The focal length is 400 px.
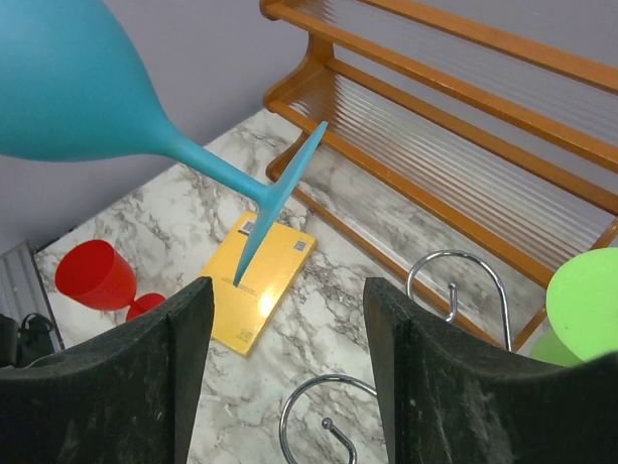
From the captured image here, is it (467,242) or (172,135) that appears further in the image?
(467,242)

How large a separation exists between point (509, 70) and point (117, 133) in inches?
16.64

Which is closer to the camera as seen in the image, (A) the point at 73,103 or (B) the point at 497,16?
(A) the point at 73,103

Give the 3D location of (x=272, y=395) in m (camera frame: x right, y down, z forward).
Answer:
(-0.050, 0.225, 0.541)

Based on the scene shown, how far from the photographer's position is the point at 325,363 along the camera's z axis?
552mm

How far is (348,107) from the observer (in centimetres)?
72.9

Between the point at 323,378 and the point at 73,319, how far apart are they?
447 mm

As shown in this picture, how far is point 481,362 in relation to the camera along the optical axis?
70mm

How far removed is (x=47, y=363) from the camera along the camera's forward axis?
0.072 metres

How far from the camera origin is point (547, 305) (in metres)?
0.219

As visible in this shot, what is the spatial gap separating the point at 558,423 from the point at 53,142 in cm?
16.1

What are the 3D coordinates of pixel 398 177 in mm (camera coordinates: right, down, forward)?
(114, -70, 506)

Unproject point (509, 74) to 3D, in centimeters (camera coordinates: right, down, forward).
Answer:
(21.7, -17.1, 42.7)

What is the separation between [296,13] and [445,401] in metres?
0.545

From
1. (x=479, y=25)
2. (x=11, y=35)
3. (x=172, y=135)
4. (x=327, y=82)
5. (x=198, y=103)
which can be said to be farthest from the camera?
(x=198, y=103)

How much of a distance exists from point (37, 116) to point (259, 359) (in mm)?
494

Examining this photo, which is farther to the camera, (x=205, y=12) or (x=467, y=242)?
(x=205, y=12)

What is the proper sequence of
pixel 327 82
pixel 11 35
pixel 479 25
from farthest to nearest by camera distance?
pixel 327 82
pixel 479 25
pixel 11 35

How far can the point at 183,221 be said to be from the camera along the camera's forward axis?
73.9 cm

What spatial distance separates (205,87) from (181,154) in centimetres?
72.0

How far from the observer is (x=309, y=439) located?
1.652 ft

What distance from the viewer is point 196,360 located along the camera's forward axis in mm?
119

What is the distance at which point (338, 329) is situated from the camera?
1.888ft
